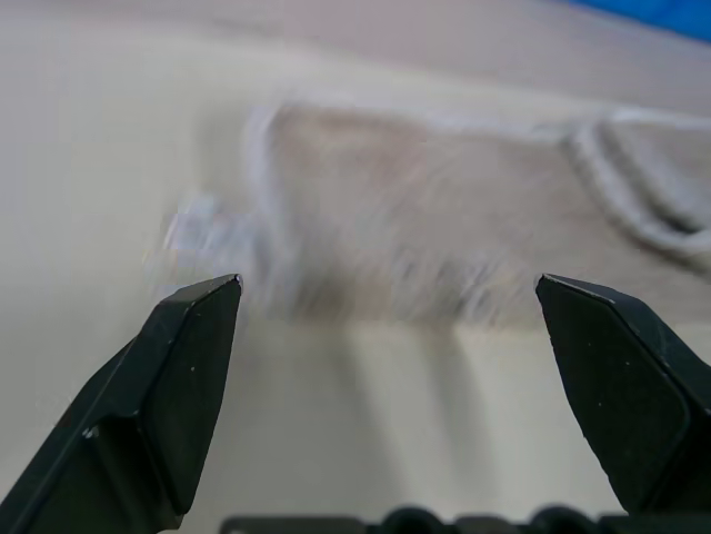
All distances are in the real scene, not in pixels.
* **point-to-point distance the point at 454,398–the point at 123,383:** 12.2 cm
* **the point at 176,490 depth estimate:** 6.6 cm
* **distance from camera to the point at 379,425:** 14.5 cm
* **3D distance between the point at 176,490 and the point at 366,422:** 8.6 cm
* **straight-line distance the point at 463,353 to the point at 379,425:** 4.4 cm
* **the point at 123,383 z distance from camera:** 6.1 cm
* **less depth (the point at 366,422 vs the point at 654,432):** the point at 654,432
